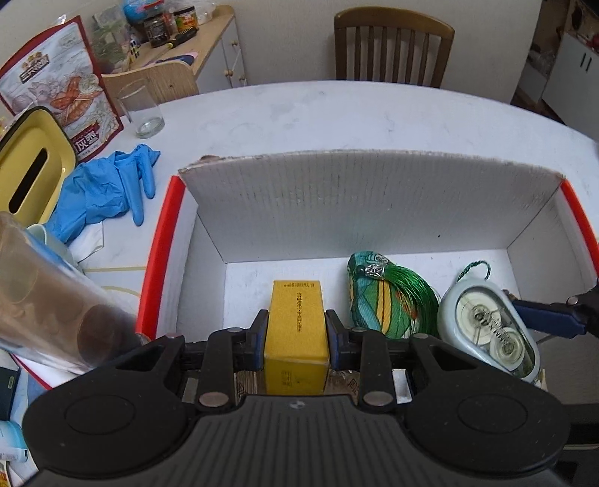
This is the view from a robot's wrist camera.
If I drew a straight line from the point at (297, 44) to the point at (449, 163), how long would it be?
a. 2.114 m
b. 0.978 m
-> b. 0.978 m
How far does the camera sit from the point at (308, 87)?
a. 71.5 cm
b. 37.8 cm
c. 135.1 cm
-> b. 37.8 cm
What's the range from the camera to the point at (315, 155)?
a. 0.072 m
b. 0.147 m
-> b. 0.147 m
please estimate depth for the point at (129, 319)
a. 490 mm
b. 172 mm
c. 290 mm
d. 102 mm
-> b. 172 mm
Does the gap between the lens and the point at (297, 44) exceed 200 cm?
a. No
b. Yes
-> a. No
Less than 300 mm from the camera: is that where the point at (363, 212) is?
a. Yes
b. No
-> a. Yes
